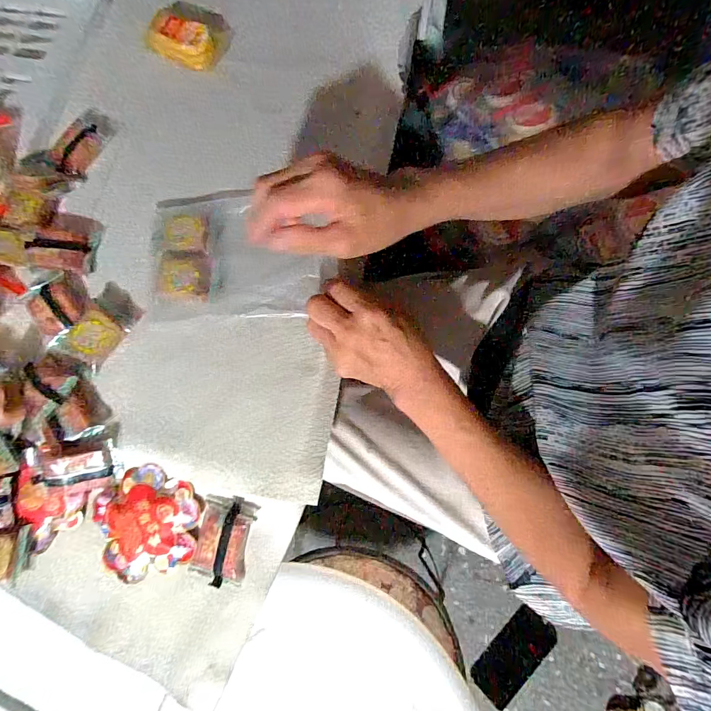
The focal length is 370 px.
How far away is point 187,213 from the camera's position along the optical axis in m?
0.372

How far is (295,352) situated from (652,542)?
28.8 centimetres

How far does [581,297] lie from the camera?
1.102 feet

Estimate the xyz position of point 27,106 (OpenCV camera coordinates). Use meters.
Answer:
(-0.363, -0.275, 0.407)

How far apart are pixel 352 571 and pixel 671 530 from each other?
36.4cm

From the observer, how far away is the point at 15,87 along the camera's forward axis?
16.30 inches

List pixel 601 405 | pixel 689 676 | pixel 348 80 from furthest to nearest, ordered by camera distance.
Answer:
pixel 348 80, pixel 601 405, pixel 689 676

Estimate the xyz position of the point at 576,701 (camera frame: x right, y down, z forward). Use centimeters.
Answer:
(40.5, 63.4, 67.3)

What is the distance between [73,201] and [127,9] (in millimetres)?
261

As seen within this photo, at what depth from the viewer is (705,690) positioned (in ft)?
0.605

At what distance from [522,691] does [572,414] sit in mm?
701

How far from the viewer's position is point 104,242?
1.240ft

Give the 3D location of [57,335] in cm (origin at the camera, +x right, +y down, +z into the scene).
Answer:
(-28.8, -2.0, 35.5)

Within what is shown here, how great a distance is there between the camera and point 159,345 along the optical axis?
1.166 ft

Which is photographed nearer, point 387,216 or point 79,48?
point 387,216

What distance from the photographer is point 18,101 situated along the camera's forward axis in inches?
16.11

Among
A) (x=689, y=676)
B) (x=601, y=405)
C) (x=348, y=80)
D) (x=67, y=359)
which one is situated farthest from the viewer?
(x=348, y=80)

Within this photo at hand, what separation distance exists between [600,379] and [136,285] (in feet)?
1.407

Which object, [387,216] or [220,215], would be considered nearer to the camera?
[387,216]

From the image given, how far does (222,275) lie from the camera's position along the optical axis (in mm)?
360

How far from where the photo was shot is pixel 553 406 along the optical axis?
30.9 cm

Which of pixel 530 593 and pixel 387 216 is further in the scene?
pixel 530 593

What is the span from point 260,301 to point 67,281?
0.629 feet
